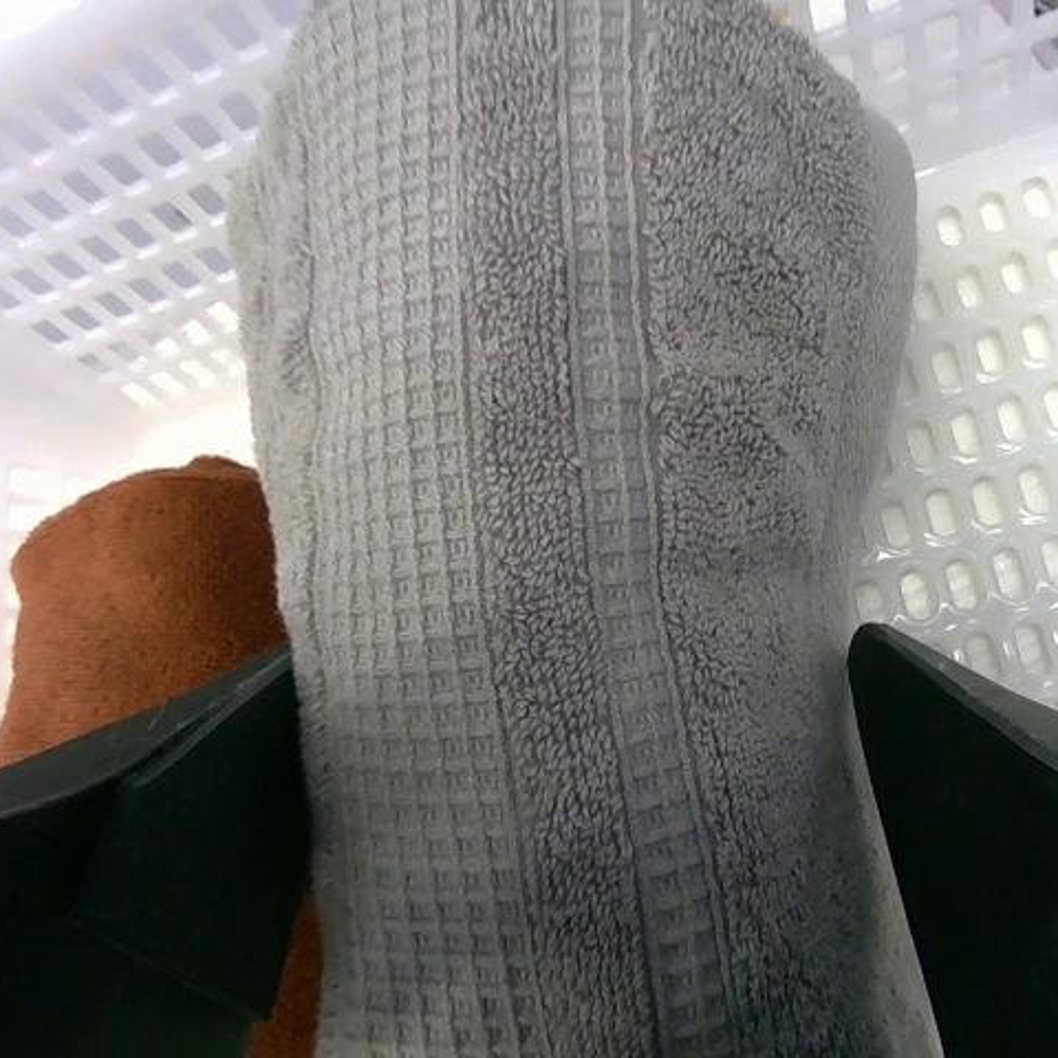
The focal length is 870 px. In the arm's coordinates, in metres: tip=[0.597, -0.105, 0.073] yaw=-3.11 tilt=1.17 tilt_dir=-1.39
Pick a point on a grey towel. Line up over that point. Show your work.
Grey towel: pixel (576, 254)
Where the gripper would land: (598, 647)
Error right in the image ≈ 0.017 m (measured parallel to the ground, though from here the point appears left of the landing spot)
Error up in the image ≈ 0.038 m
Image right, in the arm's axes = (cos(yaw), sin(yaw)) = (cos(-3.11), sin(-3.11)) = (-1.000, -0.032)
Image up, in the arm's axes = (-sin(yaw), cos(yaw)) = (0.032, -1.000)
Move = error right * image right + error up * image up = 0.017 * (-1.000, -0.032) + 0.038 * (0.032, -1.000) = (-0.016, -0.039) m
Goal = tip + move = (0.597, -0.105) + (-0.016, -0.039) = (0.581, -0.144) m
Distance to move = sqrt((-0.016)^2 + (-0.039)^2) = 0.042 m
Lined up before moving (within 0.02 m)? 0.042 >= 0.02, so no
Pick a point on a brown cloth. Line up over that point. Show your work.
Brown cloth: pixel (144, 585)
Where the gripper would land: (598, 647)
Error right in the image ≈ -0.084 m
Error up in the image ≈ 0.013 m
Image right, in the arm's axes = (cos(yaw), sin(yaw)) = (cos(-3.11), sin(-3.11)) = (-1.000, -0.032)
Image up, in the arm's axes = (-sin(yaw), cos(yaw)) = (0.032, -1.000)
Move = error right * image right + error up * image up = -0.084 * (-1.000, -0.032) + 0.013 * (0.032, -1.000) = (0.084, -0.010) m
Goal = tip + move = (0.597, -0.105) + (0.084, -0.010) = (0.681, -0.115) m
Distance to move = sqrt(0.084^2 + (-0.010)^2) = 0.085 m
Lined up before moving (within 0.02 m)? 0.085 >= 0.02, so no
